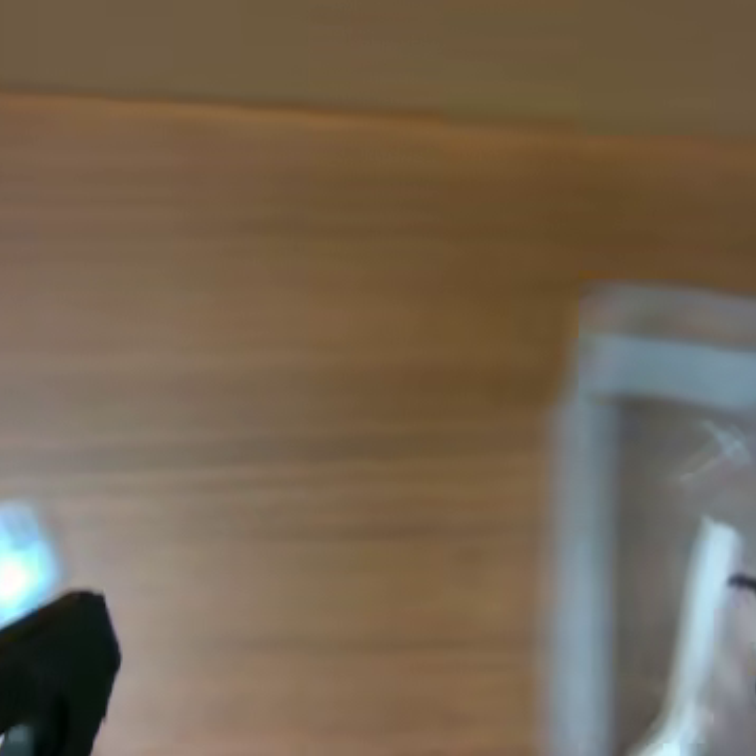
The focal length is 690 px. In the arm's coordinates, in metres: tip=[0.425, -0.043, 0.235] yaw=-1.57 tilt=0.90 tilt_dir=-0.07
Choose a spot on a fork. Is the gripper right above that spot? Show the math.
Fork: at (693, 634)
Going straight down, the gripper lands at: (394, 681)
Error right in the picture ≈ 0.147 m
Error up in the picture ≈ 0.023 m
Picture right, in the arm's axes = (cos(yaw), sin(yaw)) = (cos(-1.57), sin(-1.57)) = (0.001, -1.000)
Picture up, in the arm's axes = (-sin(yaw), cos(yaw)) = (1.000, 0.001)
Move = error right × picture right + error up × picture up = 0.147 × (0.001, -1.000) + 0.023 × (1.000, 0.001) = (0.023, -0.147) m
Goal = tip + move = (0.425, -0.043) + (0.023, -0.147) = (0.448, -0.190) m
Distance to move = √(0.023² + (-0.147)²) = 0.149 m
Lined up (within 0.02 m)? 0.149 ≥ 0.02, so no
